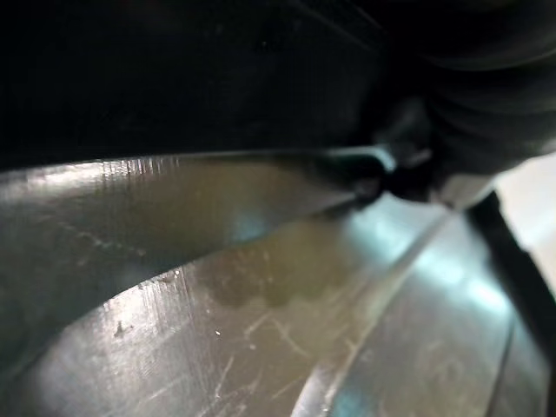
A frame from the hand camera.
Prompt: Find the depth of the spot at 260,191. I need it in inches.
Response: roughly 2.8 in

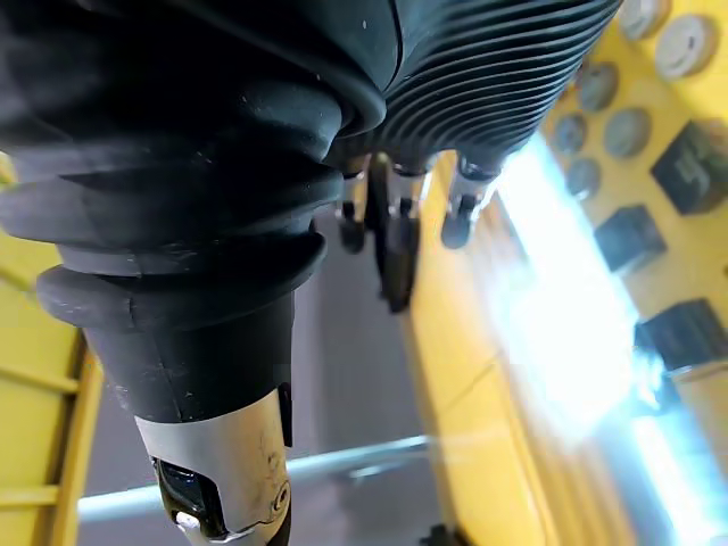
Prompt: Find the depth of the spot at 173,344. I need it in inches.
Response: roughly 2.6 in

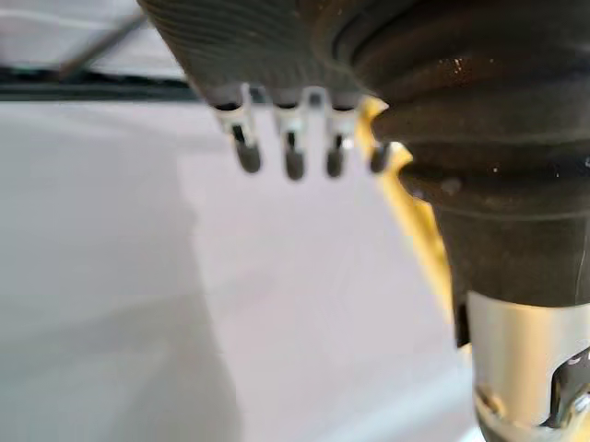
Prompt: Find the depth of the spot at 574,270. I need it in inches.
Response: roughly 2.2 in

